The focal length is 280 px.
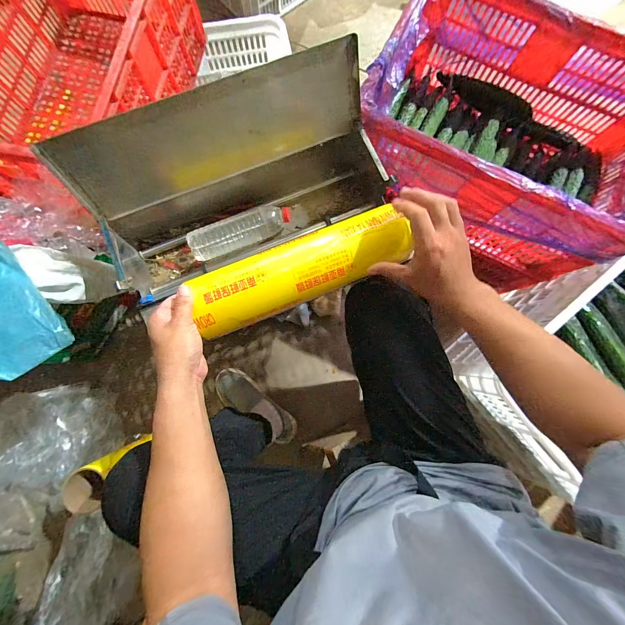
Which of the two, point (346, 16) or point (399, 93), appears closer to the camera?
point (399, 93)

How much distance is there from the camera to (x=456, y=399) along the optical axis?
1.449ft

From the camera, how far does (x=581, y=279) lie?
660mm

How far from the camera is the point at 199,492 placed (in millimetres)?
332

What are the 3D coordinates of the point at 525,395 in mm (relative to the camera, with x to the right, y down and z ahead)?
(276, 108, 364)

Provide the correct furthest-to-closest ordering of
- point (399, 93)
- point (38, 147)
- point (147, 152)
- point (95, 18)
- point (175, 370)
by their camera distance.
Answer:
point (95, 18), point (399, 93), point (147, 152), point (38, 147), point (175, 370)

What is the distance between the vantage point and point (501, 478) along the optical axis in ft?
1.359

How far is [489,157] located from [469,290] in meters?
0.528

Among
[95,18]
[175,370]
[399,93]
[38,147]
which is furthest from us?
[95,18]

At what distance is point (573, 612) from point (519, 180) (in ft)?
1.846

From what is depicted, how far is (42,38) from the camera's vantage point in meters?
0.721

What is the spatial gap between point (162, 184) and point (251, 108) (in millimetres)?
237

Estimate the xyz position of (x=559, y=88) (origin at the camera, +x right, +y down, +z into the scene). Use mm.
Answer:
(583, -529, 663)

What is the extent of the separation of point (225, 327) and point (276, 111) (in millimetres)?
372

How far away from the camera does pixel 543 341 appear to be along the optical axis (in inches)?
13.44

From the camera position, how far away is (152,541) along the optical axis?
30.5 centimetres

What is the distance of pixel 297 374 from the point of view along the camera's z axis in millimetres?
878

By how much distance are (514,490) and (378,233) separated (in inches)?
16.68

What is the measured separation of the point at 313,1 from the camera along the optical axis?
1153 millimetres

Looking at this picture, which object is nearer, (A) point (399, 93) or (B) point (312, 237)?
(B) point (312, 237)

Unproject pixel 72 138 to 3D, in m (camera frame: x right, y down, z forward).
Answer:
(-0.358, -0.260, 0.420)

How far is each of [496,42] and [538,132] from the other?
0.847 feet

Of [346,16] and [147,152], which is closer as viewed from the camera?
[147,152]
